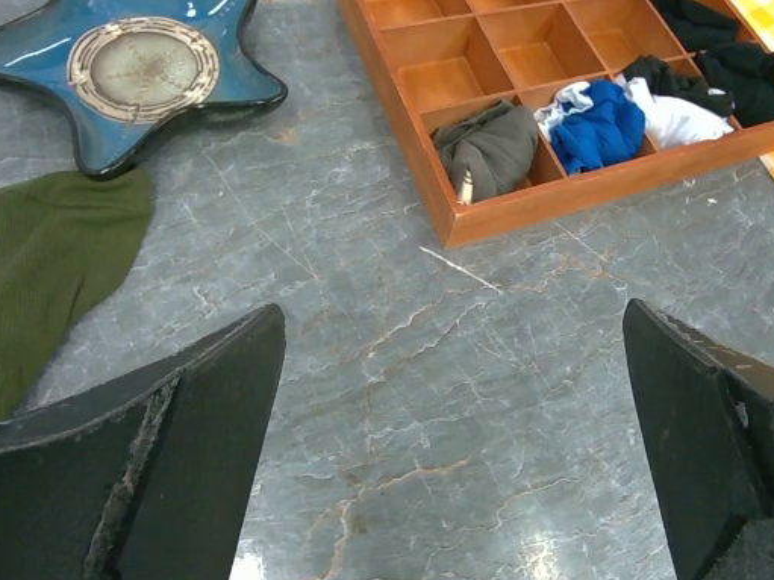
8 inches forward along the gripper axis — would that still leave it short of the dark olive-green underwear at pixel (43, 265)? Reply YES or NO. NO
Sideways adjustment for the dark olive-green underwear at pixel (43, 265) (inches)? 9.7 to the left
